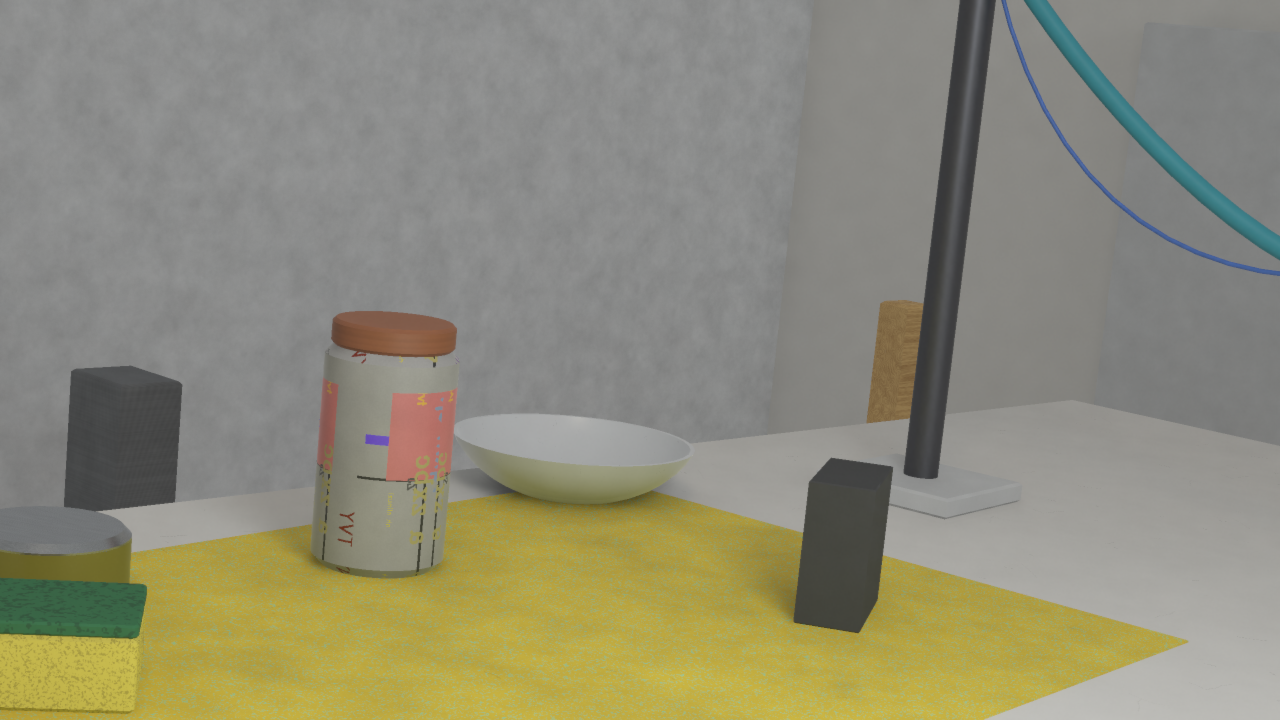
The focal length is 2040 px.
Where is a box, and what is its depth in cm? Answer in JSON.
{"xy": [843, 544], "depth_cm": 111.9}
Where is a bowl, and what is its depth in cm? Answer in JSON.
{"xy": [572, 448], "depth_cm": 146.4}
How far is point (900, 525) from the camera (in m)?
1.40
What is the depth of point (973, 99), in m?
1.45
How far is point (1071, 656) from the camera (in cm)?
112.0
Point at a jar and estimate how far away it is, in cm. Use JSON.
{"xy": [385, 444], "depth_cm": 112.2}
